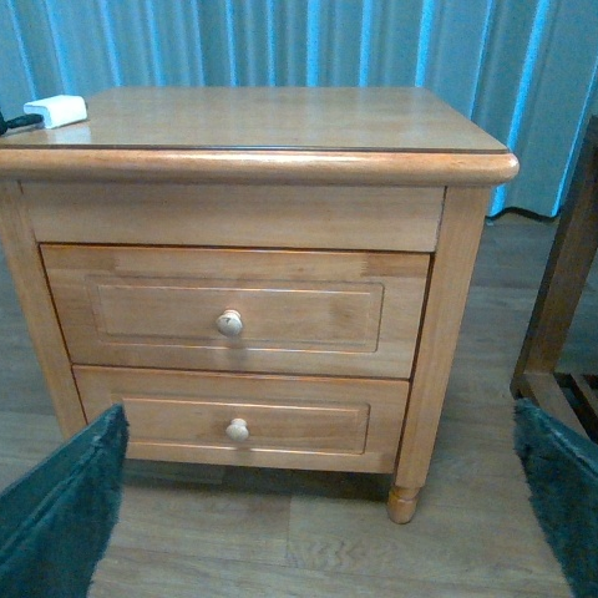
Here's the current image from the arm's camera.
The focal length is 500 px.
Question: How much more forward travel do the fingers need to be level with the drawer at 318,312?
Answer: Close to 0.343m.

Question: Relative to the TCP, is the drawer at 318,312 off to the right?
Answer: yes

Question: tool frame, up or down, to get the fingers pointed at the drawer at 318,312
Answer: Move the gripper down.

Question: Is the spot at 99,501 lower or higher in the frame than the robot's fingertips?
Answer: In the frame, the spot at 99,501 appears lower than the robot's fingertips.

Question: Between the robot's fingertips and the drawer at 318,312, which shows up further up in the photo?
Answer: The drawer at 318,312 is further up in the photo.

